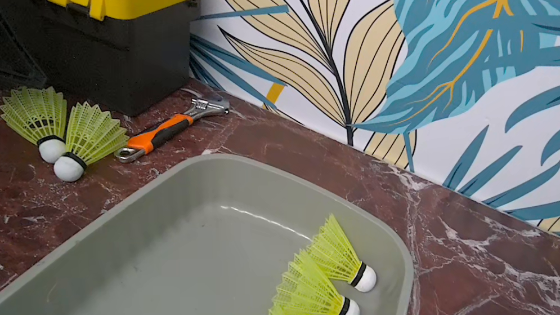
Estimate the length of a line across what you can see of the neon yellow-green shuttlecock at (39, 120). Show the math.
True span ≈ 6.1 cm
Edge pixels: (23, 137), (62, 96)
Span in the image = √((62 − 23)² + (137 − 96)²) = 57 px
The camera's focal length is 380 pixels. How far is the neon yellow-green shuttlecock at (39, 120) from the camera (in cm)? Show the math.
Depth = focal length × true span ÷ span in the image = 380 × 6.1 ÷ 57 = 40.7 cm
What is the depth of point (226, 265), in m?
0.39
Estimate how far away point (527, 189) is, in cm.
58.5
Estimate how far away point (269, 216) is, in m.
0.43
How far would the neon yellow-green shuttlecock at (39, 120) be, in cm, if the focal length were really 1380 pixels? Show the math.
Depth = focal length × true span ÷ span in the image = 1380 × 6.1 ÷ 57 = 147.7 cm
